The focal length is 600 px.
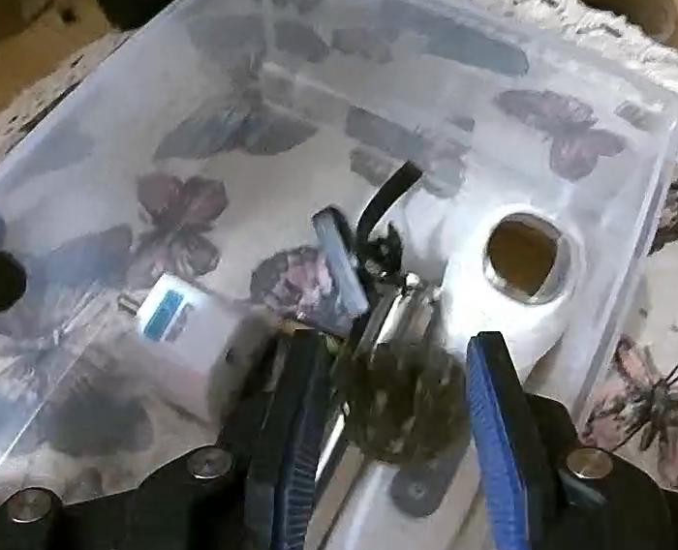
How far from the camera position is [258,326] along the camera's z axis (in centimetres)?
17.4

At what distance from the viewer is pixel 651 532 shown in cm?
6.5

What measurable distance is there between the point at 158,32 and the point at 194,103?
4.3cm

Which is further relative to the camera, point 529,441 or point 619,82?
point 619,82

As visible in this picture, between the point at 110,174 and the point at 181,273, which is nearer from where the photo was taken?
the point at 110,174

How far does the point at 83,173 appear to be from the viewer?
0.578 ft

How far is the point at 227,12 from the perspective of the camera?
0.198m

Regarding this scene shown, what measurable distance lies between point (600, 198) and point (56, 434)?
0.210 m

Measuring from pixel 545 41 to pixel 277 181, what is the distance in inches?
4.54

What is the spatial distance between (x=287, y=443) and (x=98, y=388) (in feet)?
0.426

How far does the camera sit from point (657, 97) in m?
0.155

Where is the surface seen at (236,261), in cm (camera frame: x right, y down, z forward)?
(-3.7, -0.4, 21.6)

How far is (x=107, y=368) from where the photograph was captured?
0.197 m

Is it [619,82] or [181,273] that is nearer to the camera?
[619,82]

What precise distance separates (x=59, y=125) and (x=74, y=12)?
0.213 meters

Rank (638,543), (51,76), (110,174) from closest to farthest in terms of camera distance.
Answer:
1. (638,543)
2. (110,174)
3. (51,76)

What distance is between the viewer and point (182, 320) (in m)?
0.162

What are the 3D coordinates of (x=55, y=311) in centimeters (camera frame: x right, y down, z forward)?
(-10.6, 1.6, 20.7)

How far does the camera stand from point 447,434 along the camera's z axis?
163 millimetres

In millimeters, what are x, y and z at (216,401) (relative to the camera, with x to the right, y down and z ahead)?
(-35, 36, 165)

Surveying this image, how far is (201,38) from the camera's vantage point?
194mm

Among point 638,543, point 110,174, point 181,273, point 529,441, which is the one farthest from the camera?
point 181,273

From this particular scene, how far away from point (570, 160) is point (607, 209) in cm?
2.2
